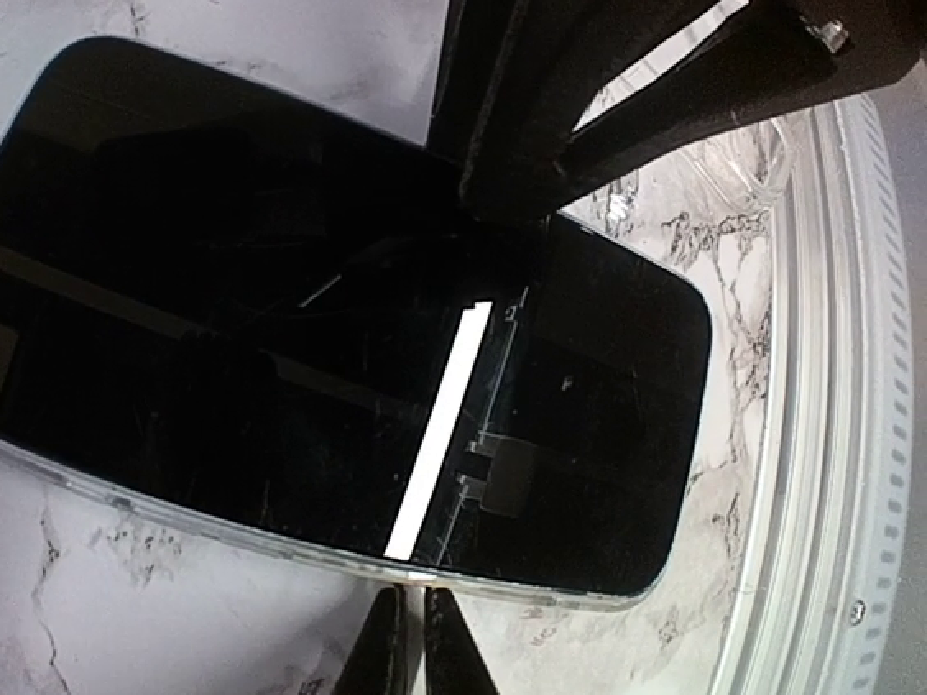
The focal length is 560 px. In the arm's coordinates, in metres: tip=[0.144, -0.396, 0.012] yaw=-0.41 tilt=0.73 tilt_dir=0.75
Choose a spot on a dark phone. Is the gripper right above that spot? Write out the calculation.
Dark phone: pixel (209, 288)
Where the gripper would land: (408, 605)
Gap right in the image ≈ -0.037 m
Gap up in the image ≈ 0.054 m
Image right, in the arm's axes = (cos(yaw), sin(yaw)) = (cos(-0.41), sin(-0.41)) = (0.917, -0.399)
Image up, in the arm's axes = (-sin(yaw), cos(yaw)) = (0.399, 0.917)
Move = gap right × image right + gap up × image up = -0.037 × (0.917, -0.399) + 0.054 × (0.399, 0.917) = (-0.012, 0.064) m
Target = tip + move = (0.144, -0.396) + (-0.012, 0.064) = (0.132, -0.332) m
Length of the move = √((-0.012)² + 0.064²) = 0.065 m
Lined up (within 0.02 m)? 0.065 ≥ 0.02, so no
